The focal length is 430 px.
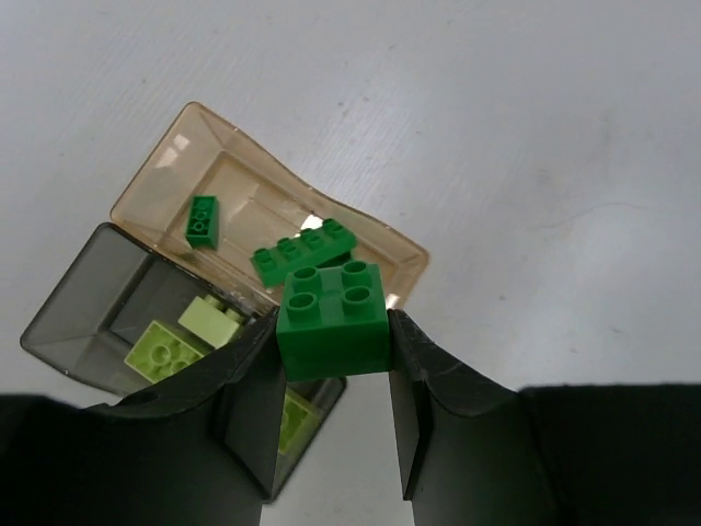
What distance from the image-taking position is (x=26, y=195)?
0.29m

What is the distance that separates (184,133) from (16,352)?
7.44 inches

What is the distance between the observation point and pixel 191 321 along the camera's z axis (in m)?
0.26

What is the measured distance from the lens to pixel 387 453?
0.29 m

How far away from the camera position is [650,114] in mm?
315

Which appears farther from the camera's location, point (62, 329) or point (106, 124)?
point (106, 124)

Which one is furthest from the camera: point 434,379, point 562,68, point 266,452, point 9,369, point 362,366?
point 562,68

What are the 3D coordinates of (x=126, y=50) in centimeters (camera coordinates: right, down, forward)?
(-16.0, -15.3, 29.8)

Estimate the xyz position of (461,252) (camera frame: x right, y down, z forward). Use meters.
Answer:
(0.076, -0.012, 0.301)

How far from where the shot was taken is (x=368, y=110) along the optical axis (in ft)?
1.00

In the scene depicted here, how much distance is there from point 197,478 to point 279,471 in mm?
193

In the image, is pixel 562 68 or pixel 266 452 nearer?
pixel 266 452

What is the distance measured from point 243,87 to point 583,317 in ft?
0.95

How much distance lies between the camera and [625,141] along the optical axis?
312 mm

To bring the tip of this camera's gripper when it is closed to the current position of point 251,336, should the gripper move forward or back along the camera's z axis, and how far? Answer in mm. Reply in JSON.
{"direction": "back", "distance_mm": 39}

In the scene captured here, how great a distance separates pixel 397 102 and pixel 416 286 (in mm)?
132

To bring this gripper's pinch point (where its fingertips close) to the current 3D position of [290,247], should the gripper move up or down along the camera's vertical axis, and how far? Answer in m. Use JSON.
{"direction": "up", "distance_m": 0.030}

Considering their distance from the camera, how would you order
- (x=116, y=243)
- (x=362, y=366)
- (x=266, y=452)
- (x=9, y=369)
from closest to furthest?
(x=266, y=452) → (x=362, y=366) → (x=116, y=243) → (x=9, y=369)

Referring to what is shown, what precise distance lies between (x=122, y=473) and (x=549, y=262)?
30.6cm

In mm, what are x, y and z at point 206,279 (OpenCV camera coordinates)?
(-85, 6, 246)

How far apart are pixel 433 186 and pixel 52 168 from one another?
0.26m

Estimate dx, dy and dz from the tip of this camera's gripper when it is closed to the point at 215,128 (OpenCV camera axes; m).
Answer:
(-0.076, -0.099, 0.103)

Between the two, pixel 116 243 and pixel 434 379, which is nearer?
pixel 434 379

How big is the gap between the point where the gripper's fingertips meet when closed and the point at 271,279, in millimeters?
116

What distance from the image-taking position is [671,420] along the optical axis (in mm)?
32

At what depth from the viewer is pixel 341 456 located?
28.8cm

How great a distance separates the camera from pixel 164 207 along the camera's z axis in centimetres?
27.3
